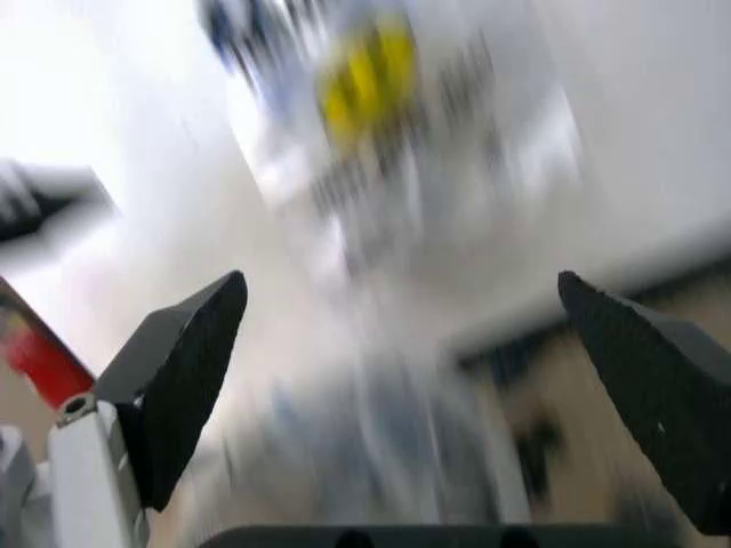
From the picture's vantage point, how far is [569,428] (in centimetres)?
46.1

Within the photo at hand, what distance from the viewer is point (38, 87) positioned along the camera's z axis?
0.523 meters

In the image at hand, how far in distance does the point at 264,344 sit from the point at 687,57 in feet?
1.899

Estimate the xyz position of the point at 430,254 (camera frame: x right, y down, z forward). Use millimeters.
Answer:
(74, -19, 409)

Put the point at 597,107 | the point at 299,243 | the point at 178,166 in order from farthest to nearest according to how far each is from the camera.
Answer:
the point at 178,166 > the point at 299,243 > the point at 597,107

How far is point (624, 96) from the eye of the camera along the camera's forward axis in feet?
1.155

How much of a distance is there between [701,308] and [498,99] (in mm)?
286

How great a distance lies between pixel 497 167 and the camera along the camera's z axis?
1.229ft

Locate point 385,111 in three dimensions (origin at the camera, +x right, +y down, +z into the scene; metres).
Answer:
(0.023, -0.124, 0.370)

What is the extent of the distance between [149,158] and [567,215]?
54.0 cm

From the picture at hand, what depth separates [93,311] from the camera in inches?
27.32

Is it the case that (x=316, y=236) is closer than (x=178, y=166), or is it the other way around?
(x=316, y=236)

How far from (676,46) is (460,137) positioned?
19.5 cm

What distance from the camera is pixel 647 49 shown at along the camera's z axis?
1.097 feet

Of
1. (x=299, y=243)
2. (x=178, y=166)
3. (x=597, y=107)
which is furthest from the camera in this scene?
(x=178, y=166)

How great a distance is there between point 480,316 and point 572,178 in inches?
5.87

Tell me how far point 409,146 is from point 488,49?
0.321ft

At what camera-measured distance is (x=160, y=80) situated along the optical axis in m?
0.470

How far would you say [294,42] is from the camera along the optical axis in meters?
0.376

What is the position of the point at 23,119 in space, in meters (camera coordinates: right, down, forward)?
(-0.510, -0.179, 0.552)

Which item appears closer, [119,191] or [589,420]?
[589,420]

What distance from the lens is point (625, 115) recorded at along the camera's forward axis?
14.09 inches
